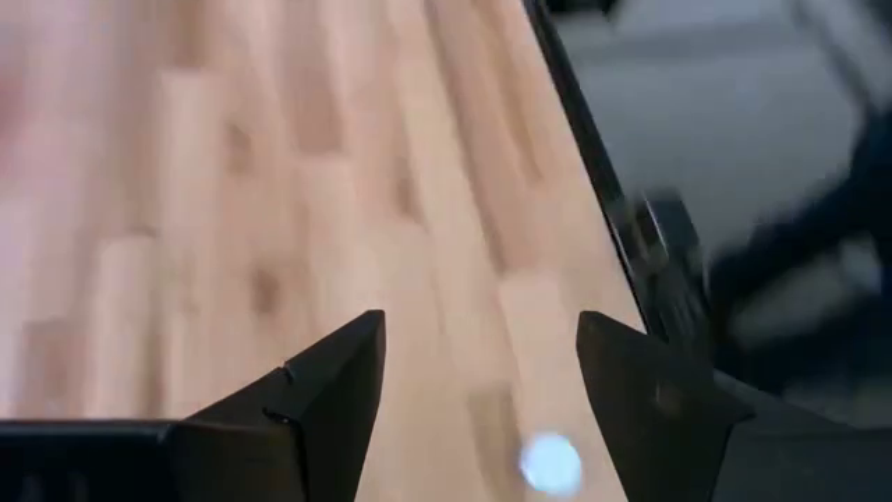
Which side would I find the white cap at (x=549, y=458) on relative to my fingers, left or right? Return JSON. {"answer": "right"}
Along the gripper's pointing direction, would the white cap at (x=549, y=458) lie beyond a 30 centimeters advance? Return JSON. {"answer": false}
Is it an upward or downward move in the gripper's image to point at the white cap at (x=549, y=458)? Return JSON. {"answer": "down"}
